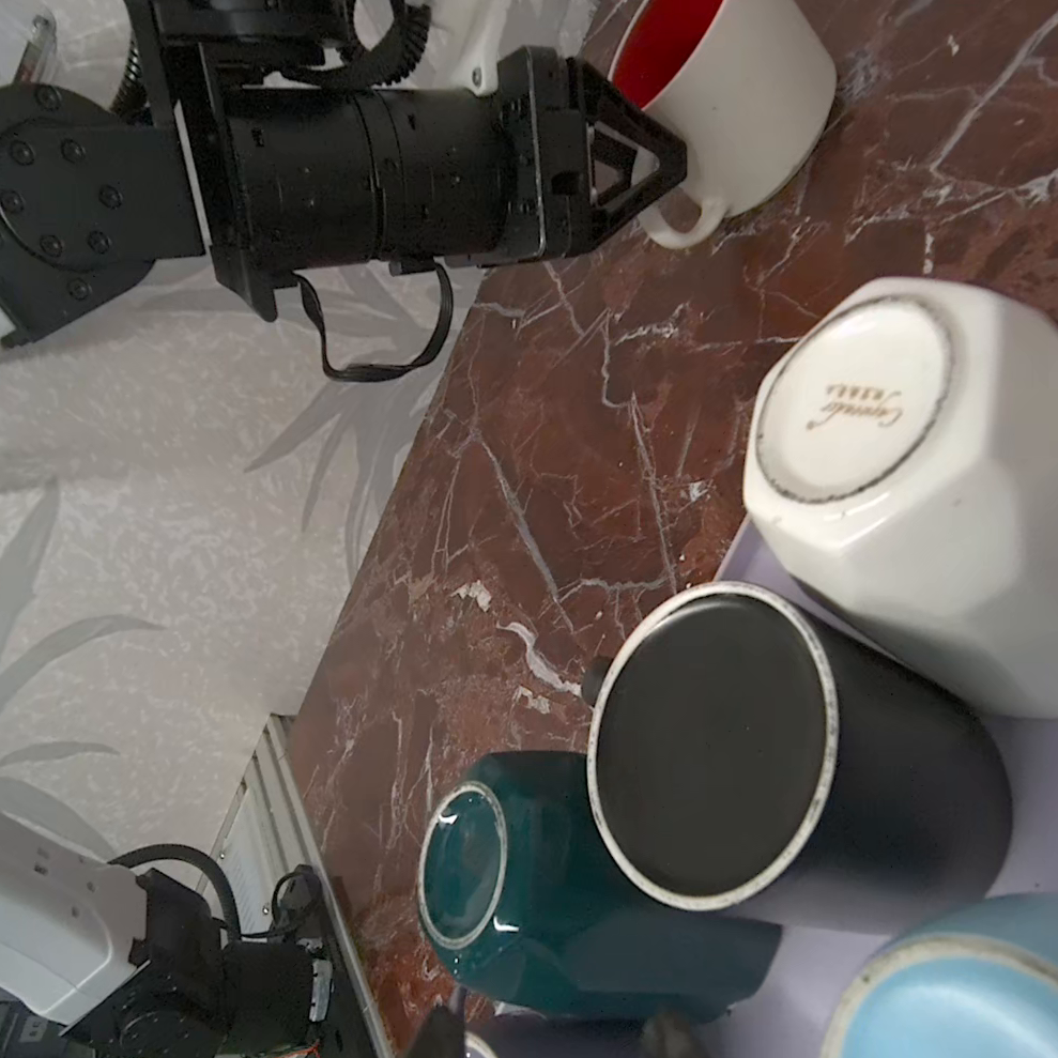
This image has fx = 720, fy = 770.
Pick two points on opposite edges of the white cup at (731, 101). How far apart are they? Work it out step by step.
Real size ≈ 9.2 cm
Edges: (653, 117), (835, 80)
Size in the image = sqrt((835 - 653)^2 + (117 - 80)^2) = 186 px
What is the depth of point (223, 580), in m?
0.690
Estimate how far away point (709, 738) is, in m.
0.185
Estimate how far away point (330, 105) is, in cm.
26.0
